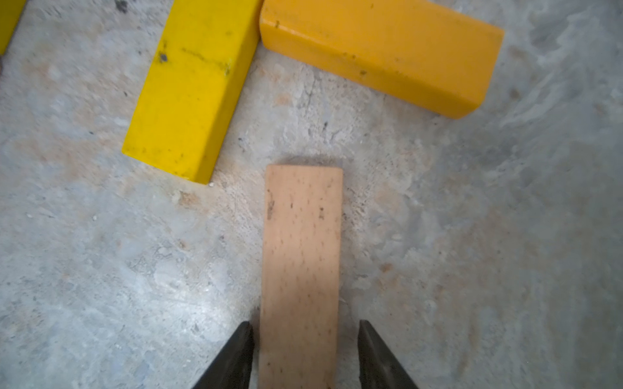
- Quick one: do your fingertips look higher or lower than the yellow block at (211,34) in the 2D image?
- lower
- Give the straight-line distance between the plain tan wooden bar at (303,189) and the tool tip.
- 0.058 m
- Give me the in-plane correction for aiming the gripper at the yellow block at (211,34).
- 0.035 m left, then 0.105 m up
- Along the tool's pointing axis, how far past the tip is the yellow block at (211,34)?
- 0.038 m
